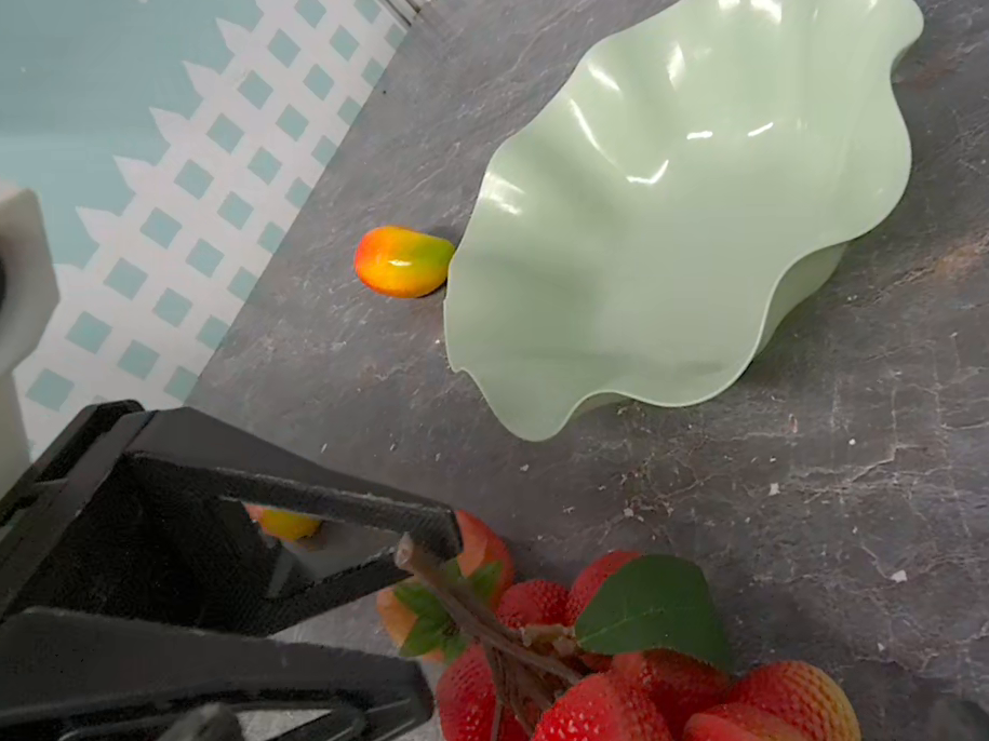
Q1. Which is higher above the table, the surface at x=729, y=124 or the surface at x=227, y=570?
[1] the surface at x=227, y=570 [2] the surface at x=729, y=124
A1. 1

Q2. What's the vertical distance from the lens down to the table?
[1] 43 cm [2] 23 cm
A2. 2

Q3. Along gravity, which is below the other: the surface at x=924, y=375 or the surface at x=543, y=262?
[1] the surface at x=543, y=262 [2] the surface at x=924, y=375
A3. 2

